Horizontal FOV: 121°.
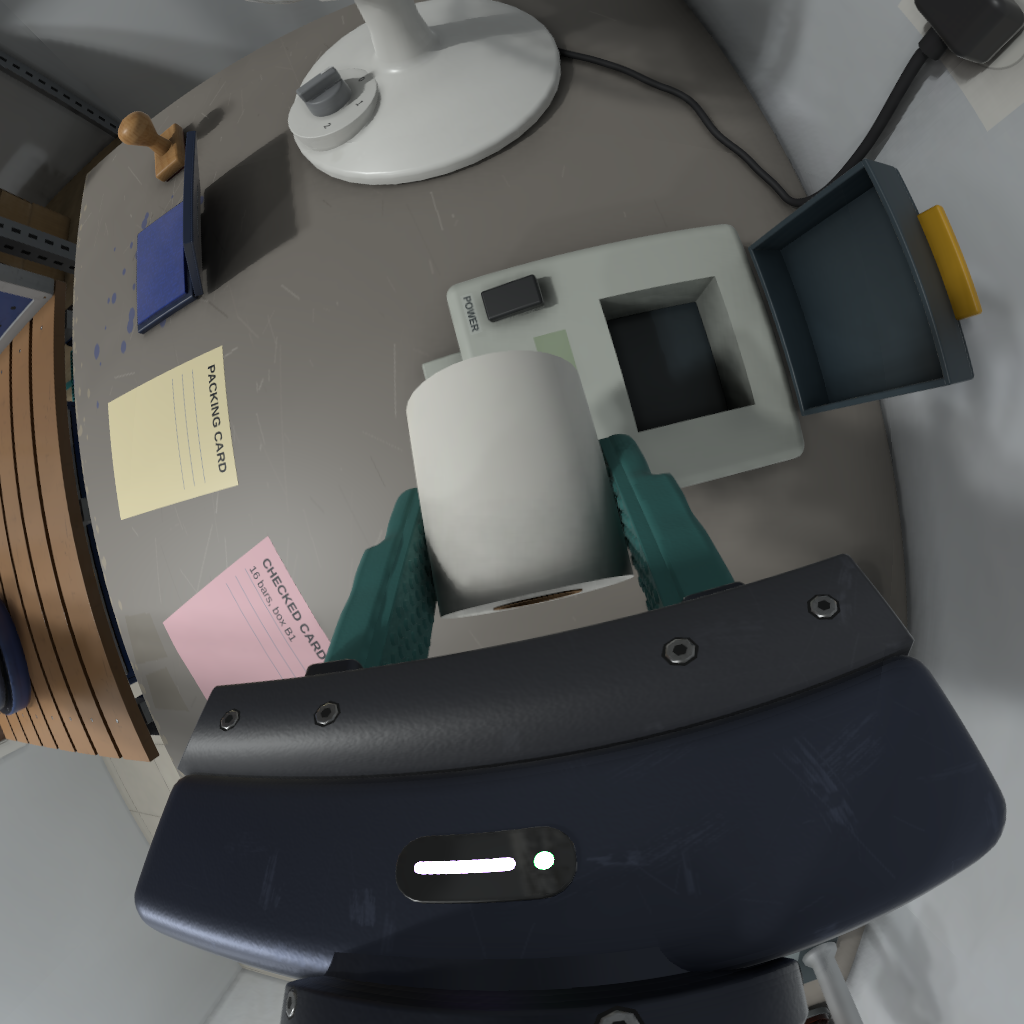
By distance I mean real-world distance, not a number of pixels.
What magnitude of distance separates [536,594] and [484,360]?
0.06 metres

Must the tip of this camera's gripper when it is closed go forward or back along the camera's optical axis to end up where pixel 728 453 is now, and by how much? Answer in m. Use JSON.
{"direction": "forward", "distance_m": 0.064}

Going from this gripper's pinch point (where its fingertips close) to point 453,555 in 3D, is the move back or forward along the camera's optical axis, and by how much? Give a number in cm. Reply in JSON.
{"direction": "back", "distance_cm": 3.8}

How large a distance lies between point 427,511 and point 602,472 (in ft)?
0.15

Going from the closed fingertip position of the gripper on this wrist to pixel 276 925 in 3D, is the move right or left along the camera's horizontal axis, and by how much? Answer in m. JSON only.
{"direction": "left", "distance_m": 0.028}

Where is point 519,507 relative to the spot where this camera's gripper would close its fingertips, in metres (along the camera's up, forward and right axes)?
(-0.006, -0.042, -0.001)

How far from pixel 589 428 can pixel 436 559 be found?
5.3 centimetres

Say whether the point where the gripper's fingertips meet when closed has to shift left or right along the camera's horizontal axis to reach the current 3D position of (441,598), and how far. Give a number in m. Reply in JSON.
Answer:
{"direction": "left", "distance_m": 0.020}

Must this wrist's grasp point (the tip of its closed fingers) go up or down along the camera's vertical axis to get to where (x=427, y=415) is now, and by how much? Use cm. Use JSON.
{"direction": "up", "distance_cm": 1.8}

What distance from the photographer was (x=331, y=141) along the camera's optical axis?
248 millimetres

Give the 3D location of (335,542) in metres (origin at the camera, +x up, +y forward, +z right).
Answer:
(-0.020, 0.300, -0.114)

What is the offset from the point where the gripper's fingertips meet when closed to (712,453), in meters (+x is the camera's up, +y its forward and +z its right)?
(0.021, 0.065, 0.094)

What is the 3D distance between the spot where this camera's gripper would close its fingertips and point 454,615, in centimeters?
4.6

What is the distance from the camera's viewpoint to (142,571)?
326 millimetres

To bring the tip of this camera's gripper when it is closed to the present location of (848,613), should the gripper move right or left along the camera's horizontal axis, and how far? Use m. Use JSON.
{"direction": "right", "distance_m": 0.041}

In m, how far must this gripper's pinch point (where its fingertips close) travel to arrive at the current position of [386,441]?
0.16

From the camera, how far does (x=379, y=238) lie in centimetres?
27.8

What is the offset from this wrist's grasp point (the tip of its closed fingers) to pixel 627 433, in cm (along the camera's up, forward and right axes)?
(3.0, 7.0, 5.2)

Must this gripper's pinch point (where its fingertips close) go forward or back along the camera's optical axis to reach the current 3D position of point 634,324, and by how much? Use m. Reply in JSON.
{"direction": "forward", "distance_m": 0.102}

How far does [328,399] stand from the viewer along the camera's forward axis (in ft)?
0.96
